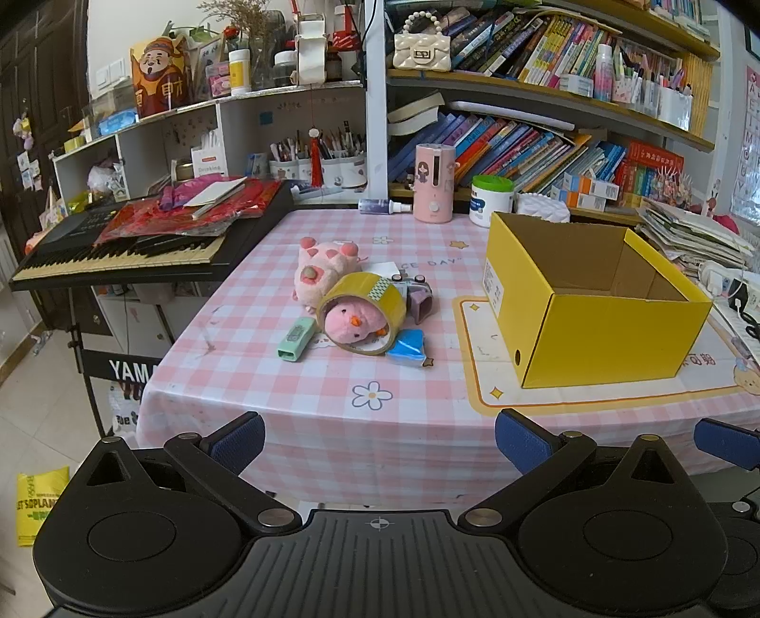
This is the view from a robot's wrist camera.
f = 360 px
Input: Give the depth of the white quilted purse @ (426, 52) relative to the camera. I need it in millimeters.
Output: around 583 mm
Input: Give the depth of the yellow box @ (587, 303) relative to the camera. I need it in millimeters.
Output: around 287 mm
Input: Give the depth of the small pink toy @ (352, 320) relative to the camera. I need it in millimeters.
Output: around 374 mm
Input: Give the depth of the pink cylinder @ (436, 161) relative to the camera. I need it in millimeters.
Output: around 651 mm
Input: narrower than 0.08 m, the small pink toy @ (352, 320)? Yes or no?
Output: yes
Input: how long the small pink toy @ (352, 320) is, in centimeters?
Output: around 7 cm
